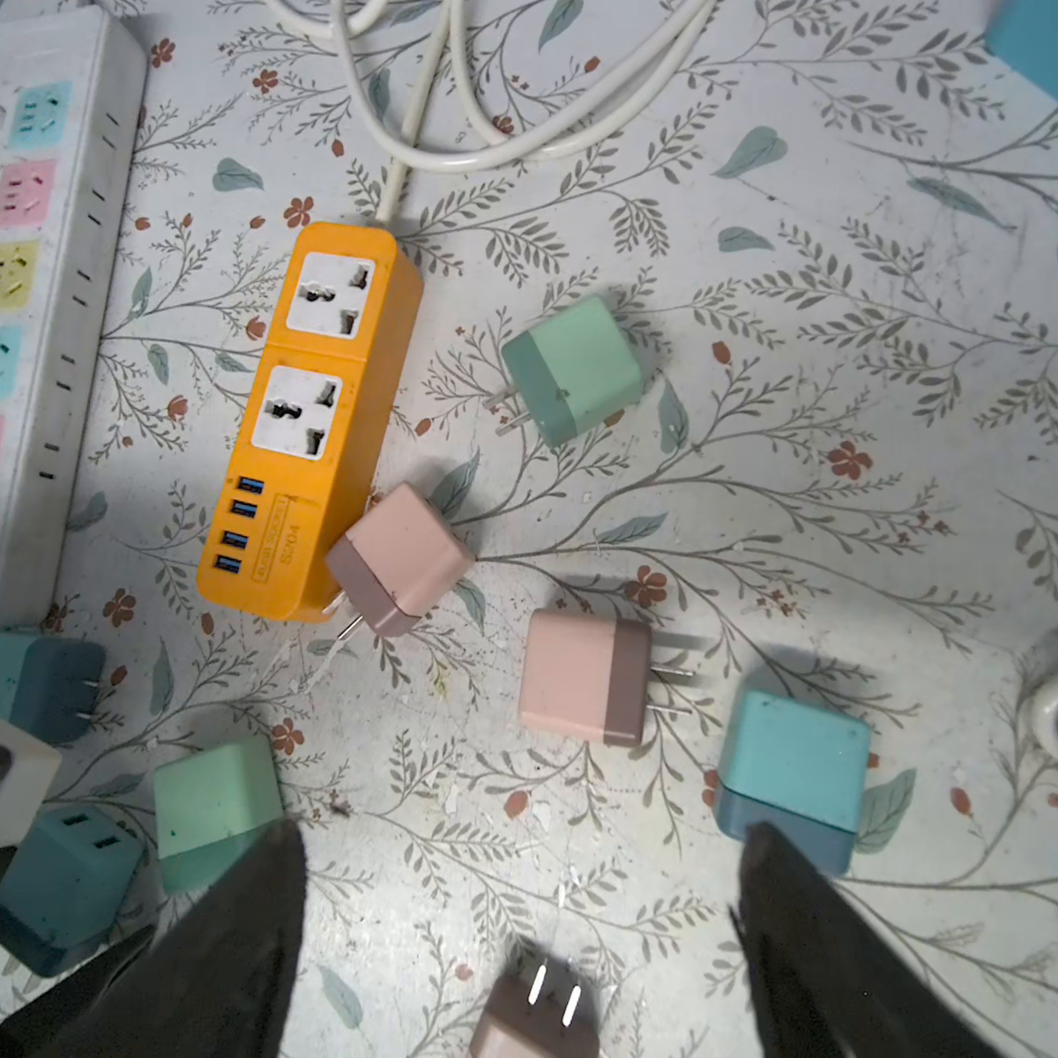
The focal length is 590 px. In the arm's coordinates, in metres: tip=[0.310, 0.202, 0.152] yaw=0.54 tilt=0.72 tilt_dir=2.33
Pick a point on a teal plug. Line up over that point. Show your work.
Teal plug: pixel (793, 769)
Going straight down, the gripper lands at: (597, 751)
Gap right in the image ~ 0.066 m
Gap up in the image ~ 0.000 m
Image right, in the arm's axes = (cos(yaw), sin(yaw)) = (cos(0.54), sin(0.54)) = (0.858, 0.514)
Image up, in the arm's axes = (-sin(yaw), cos(yaw)) = (-0.514, 0.858)
Move = gap right * image right + gap up * image up = 0.066 * (0.858, 0.514) + 0.000 * (-0.514, 0.858) = (0.057, 0.034) m
Target = tip + move = (0.310, 0.202) + (0.057, 0.034) = (0.367, 0.236) m
Distance to move = sqrt(0.057**2 + 0.034**2) = 0.066 m
Lined up before the move (within 0.02 m)? 0.066 >= 0.02, so no
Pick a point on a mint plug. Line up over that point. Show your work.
Mint plug: pixel (574, 365)
Going straight down, the gripper lands at: (597, 751)
Gap right in the image ~ -0.004 m
Gap up in the image ~ 0.137 m
Image right, in the arm's axes = (cos(yaw), sin(yaw)) = (cos(0.54), sin(0.54)) = (0.858, 0.514)
Image up, in the arm's axes = (-sin(yaw), cos(yaw)) = (-0.514, 0.858)
Move = gap right * image right + gap up * image up = -0.004 * (0.858, 0.514) + 0.137 * (-0.514, 0.858) = (-0.074, 0.115) m
Target = tip + move = (0.310, 0.202) + (-0.074, 0.115) = (0.236, 0.317) m
Distance to move = sqrt((-0.074)**2 + 0.115**2) = 0.137 m
Lined up before the move (within 0.02 m)? 0.137 >= 0.02, so no
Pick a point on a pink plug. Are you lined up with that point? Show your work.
Pink plug: pixel (584, 674)
Going straight down, the gripper lands at: (597, 751)
Gap right in the image ~ -0.002 m
Gap up in the image ~ 0.027 m
Image right, in the arm's axes = (cos(yaw), sin(yaw)) = (cos(0.54), sin(0.54)) = (0.858, 0.514)
Image up, in the arm's axes = (-sin(yaw), cos(yaw)) = (-0.514, 0.858)
Move = gap right * image right + gap up * image up = -0.002 * (0.858, 0.514) + 0.027 * (-0.514, 0.858) = (-0.016, 0.022) m
Target = tip + move = (0.310, 0.202) + (-0.016, 0.022) = (0.294, 0.224) m
Distance to move = sqrt((-0.016)**2 + 0.022**2) = 0.027 m
Lined up (within 0.02 m)? 0.027 >= 0.02, so no
